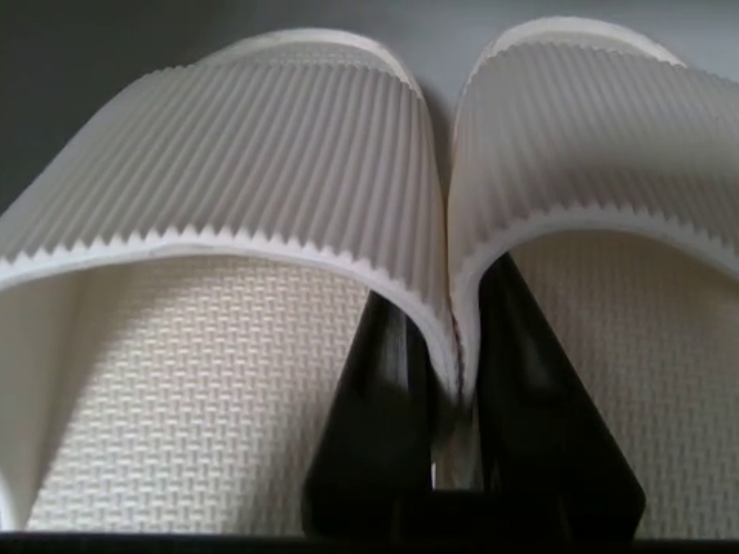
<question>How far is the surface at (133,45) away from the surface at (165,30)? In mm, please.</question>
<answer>13</answer>
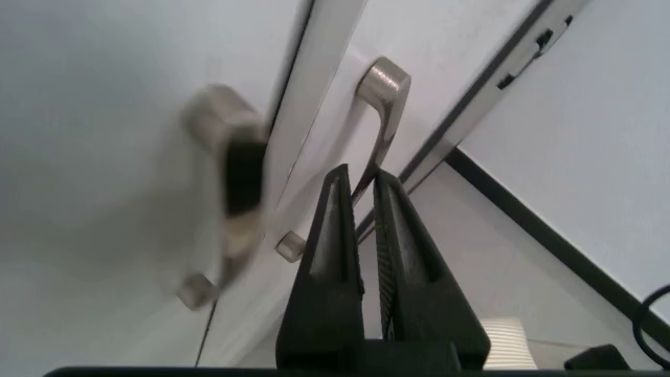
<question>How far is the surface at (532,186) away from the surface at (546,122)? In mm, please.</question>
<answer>188</answer>
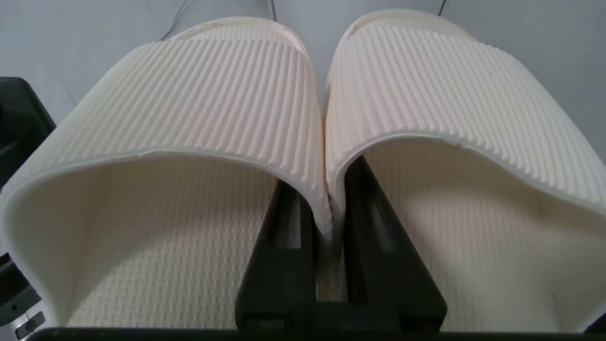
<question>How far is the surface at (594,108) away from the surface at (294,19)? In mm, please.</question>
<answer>405</answer>
